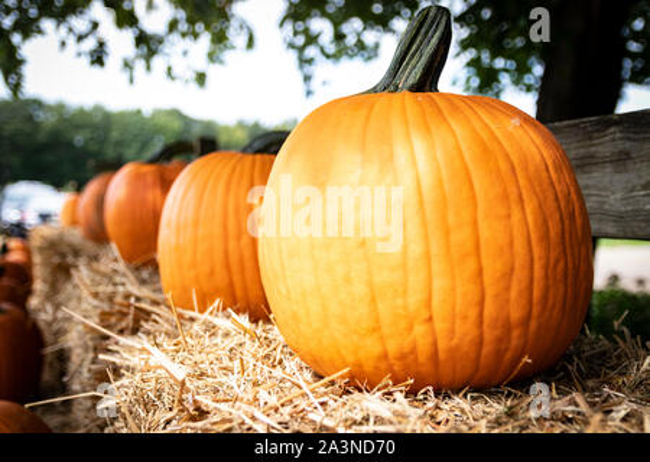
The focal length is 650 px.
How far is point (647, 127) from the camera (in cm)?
71.7
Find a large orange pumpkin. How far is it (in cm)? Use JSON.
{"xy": [444, 238], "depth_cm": 55.3}
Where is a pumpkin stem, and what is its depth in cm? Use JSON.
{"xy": [419, 54], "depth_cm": 63.3}
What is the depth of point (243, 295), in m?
0.876
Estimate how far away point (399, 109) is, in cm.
59.5
